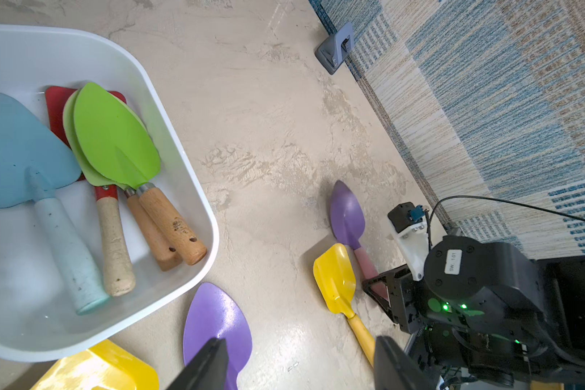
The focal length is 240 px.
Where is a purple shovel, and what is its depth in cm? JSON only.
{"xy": [346, 210], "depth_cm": 41.1}
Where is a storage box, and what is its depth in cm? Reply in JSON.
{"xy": [25, 324], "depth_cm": 19.5}
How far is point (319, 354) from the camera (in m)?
0.33
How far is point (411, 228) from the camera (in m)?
0.30
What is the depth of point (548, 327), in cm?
18.6
